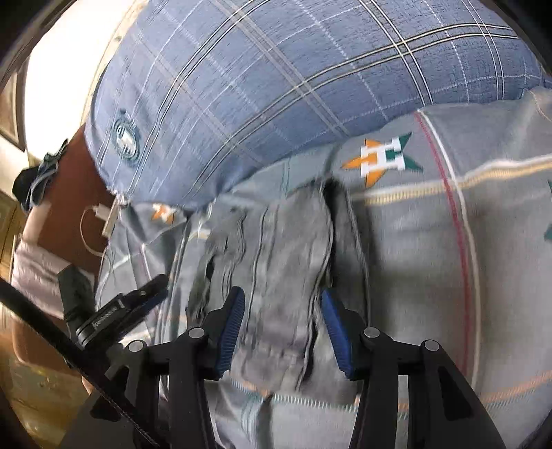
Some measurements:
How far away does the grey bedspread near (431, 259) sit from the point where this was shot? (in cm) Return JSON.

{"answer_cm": 14.7}

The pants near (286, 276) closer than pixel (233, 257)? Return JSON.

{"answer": true}

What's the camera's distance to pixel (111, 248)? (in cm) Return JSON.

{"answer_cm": 50.2}

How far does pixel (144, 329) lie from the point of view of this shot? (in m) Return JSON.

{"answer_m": 0.386}

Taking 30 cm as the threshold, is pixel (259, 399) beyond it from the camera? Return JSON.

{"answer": false}

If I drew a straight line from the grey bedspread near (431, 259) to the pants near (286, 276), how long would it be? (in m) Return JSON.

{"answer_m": 0.127}

